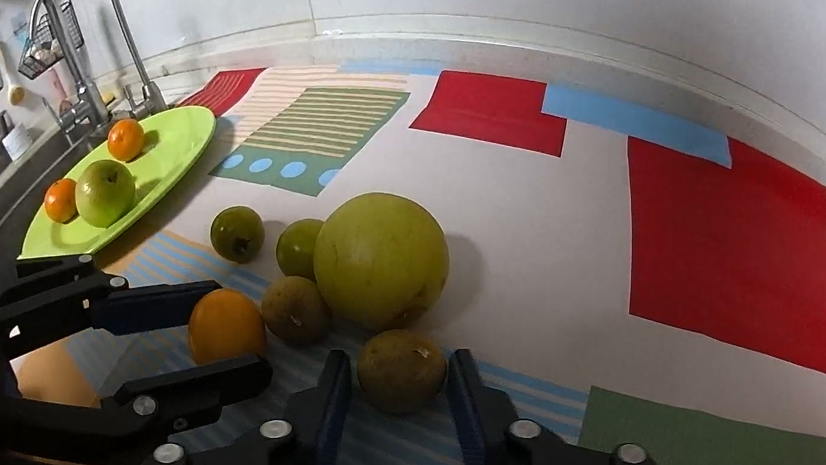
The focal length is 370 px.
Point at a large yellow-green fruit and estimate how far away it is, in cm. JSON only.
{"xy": [381, 255], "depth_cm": 11.5}
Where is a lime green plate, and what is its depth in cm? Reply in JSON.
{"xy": [177, 135], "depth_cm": 28.2}
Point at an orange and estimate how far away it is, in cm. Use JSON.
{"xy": [226, 325], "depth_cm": 12.0}
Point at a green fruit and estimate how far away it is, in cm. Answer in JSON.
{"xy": [236, 234], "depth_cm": 16.3}
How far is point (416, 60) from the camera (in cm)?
29.0
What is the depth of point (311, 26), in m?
0.317
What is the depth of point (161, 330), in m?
0.152
